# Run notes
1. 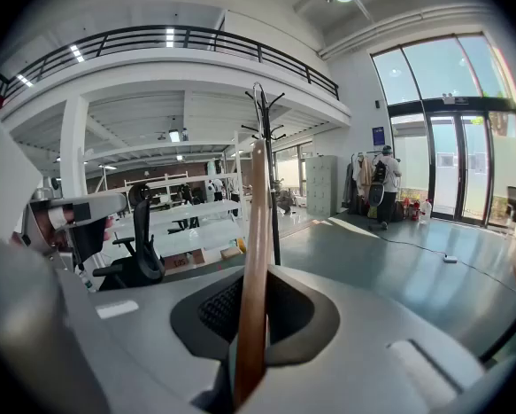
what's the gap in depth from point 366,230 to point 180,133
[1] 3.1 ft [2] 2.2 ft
1
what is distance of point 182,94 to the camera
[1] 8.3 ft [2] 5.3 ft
2
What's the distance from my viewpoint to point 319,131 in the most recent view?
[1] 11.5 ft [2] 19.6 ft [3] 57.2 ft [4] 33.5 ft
1
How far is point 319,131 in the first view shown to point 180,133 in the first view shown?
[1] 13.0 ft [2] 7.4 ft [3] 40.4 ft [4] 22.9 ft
1
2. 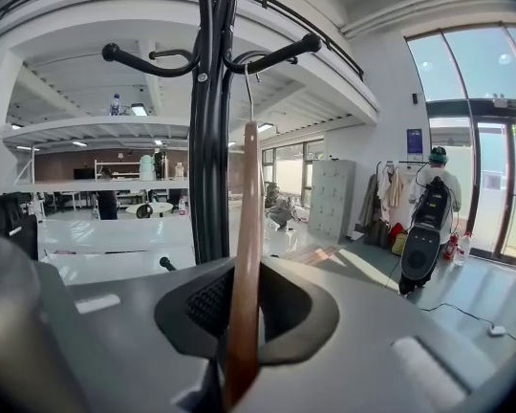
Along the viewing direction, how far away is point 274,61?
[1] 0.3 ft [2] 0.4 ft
2
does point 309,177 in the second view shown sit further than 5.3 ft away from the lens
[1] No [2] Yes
2
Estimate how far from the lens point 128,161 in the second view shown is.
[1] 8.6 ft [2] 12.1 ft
2
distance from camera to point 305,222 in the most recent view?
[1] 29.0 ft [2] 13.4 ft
2
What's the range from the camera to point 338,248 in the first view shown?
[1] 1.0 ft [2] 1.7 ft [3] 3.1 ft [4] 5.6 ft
4
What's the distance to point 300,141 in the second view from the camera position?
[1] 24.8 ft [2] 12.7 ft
2
